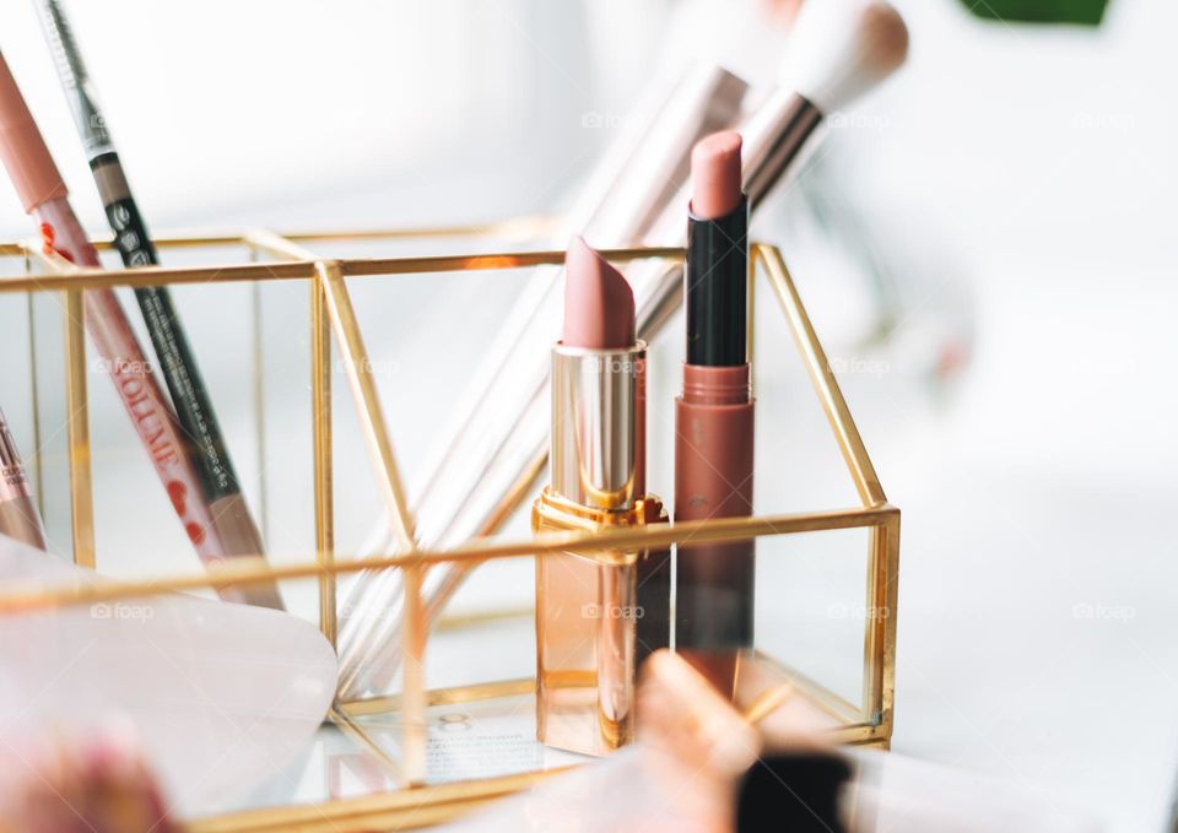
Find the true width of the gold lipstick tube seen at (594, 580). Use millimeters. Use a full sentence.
Width-wise, the gold lipstick tube seen at (594, 580) comes in at 21 mm.
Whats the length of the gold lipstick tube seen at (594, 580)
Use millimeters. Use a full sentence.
Measured along its longest side, the gold lipstick tube seen at (594, 580) is about 66 mm.
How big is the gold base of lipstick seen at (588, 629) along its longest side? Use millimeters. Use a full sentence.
At its longest, the gold base of lipstick seen at (588, 629) measures roughly 40 mm.
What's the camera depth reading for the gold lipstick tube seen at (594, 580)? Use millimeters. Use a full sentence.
Along the camera's viewing axis, the gold lipstick tube seen at (594, 580) is 335 mm out.
